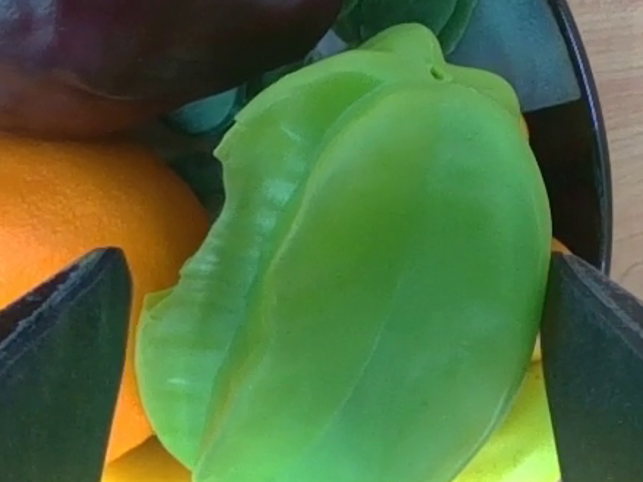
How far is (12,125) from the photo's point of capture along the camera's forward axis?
15.6cm

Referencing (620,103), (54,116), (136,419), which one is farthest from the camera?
(620,103)

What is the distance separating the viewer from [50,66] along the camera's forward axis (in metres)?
0.138

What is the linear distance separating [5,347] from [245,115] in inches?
1.96

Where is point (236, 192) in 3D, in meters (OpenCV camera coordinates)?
(-0.012, -0.007, 0.134)

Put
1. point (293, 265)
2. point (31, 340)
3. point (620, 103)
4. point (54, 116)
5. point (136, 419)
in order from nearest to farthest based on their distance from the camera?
point (31, 340) → point (293, 265) → point (54, 116) → point (136, 419) → point (620, 103)

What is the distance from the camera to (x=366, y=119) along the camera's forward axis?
12.5 centimetres

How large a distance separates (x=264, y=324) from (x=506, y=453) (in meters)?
0.062

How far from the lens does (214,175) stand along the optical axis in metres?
0.183

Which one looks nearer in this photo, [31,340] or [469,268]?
[31,340]

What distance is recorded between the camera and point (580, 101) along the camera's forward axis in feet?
0.566

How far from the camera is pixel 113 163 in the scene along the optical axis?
17.0cm

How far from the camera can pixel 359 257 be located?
12.6 centimetres

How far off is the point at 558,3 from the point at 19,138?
98 millimetres

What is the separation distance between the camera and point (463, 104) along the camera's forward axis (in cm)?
12.7

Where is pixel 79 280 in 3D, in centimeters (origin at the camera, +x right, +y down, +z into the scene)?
(-3.2, 0.5, 12.7)

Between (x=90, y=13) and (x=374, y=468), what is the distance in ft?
0.246

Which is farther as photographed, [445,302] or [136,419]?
[136,419]

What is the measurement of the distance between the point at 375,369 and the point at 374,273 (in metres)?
0.014

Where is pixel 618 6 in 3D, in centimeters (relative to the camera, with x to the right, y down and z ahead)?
(6.1, -4.8, 19.1)

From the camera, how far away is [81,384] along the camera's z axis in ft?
0.400

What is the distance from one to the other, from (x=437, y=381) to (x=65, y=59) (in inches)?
2.75
